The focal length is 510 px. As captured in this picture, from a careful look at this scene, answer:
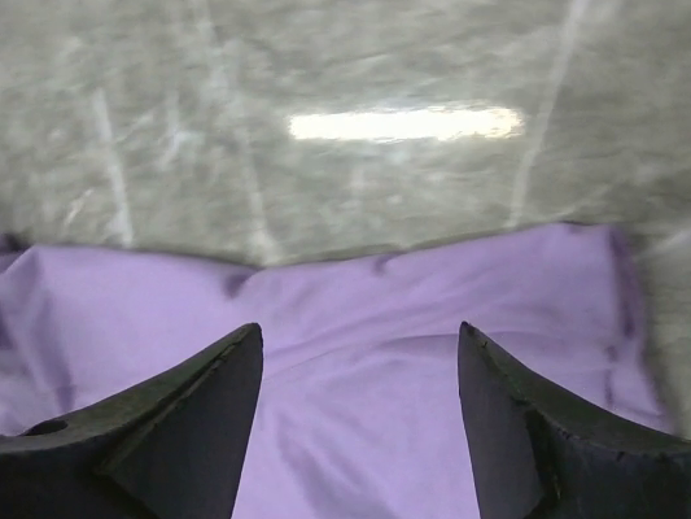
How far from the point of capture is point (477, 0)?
197mm

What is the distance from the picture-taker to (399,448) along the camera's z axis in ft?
0.882

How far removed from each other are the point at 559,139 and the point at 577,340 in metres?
0.083

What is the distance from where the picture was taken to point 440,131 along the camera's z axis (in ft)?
0.713

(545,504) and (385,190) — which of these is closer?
(545,504)

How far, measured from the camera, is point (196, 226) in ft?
0.998

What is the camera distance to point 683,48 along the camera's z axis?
0.167 meters

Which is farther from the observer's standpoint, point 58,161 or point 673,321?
point 58,161

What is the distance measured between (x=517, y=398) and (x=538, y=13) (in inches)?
6.29

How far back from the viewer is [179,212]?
308 millimetres

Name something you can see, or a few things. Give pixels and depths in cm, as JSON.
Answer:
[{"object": "purple cloth", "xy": [366, 405], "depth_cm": 27.3}]

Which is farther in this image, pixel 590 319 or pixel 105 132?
pixel 105 132

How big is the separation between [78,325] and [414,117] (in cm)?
30.9

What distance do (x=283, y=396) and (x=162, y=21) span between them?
8.57 inches

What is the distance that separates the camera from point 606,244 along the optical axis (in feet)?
0.627

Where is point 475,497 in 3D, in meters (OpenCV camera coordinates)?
(0.066, 0.121, 0.252)

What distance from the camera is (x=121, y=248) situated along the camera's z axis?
0.344 meters

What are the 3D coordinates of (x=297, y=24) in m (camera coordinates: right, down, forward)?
(-0.022, -0.109, 0.239)
